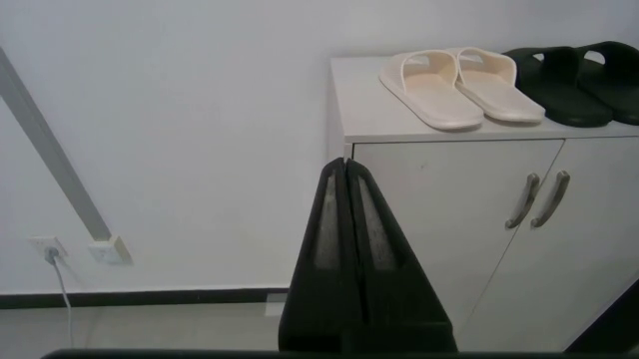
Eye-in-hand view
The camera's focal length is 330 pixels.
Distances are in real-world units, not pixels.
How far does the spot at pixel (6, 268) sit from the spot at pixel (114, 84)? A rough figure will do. The segment joining the spot at pixel (114, 84) and the spot at pixel (6, 268) has a length of 584 mm.
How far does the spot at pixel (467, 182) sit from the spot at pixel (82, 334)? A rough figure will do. The segment joining the spot at pixel (82, 334) and the spot at pixel (467, 182) has a length of 930 mm.
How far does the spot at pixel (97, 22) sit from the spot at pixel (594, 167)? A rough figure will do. The segment joining the spot at pixel (594, 167) and the spot at pixel (97, 22) has a length of 650 mm.
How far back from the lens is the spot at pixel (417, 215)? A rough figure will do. The estimated depth of the spot at pixel (417, 215) from the camera is 366 mm.
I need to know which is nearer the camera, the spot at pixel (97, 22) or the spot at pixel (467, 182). Between the spot at pixel (97, 22) and the spot at pixel (467, 182), the lens is nearest to the spot at pixel (467, 182).
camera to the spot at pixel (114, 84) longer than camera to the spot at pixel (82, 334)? no
